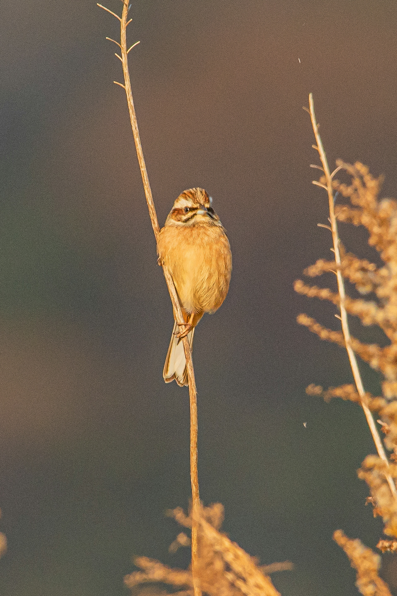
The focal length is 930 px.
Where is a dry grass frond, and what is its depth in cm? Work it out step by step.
Location: (349, 303)
Edges: (294, 283), (387, 320)
Apparent size = √((387 - 294)² + (320 - 283)²) = 100 px
True size ≈ 7.0 cm
Depth = focal length · true size / apparent size = 930 · 7.0 / 100 = 65.1 cm
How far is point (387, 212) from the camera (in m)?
0.659
